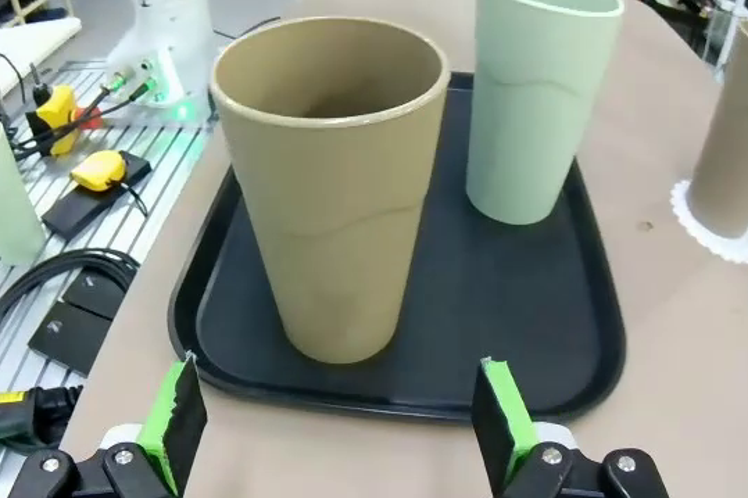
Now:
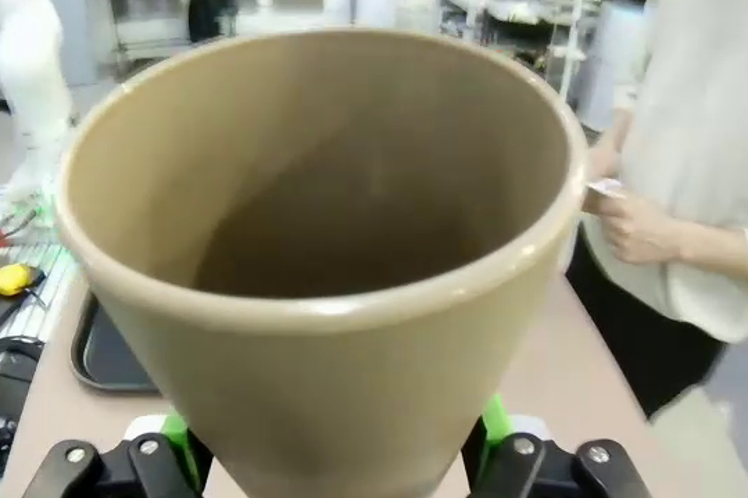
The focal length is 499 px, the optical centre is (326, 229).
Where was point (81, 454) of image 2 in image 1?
on the gripper
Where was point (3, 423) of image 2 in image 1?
[62, 376]
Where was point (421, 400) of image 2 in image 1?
out of view
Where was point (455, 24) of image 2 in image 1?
out of view
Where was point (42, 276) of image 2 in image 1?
[146, 169]
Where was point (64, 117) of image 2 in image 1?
out of view
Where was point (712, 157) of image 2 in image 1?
out of view
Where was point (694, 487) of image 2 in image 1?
out of view
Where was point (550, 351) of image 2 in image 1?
out of view
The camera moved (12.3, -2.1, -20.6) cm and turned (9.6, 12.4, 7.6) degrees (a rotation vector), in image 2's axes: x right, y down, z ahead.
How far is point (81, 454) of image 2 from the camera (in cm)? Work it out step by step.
In image 1: it moves with the camera, so can't triangulate
Depth by eye ≈ 8.9 cm
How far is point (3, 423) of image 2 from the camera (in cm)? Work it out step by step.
In image 1: (62, 376)
Lens distortion: too large to triangulate
Depth by eye ≈ 53.1 cm
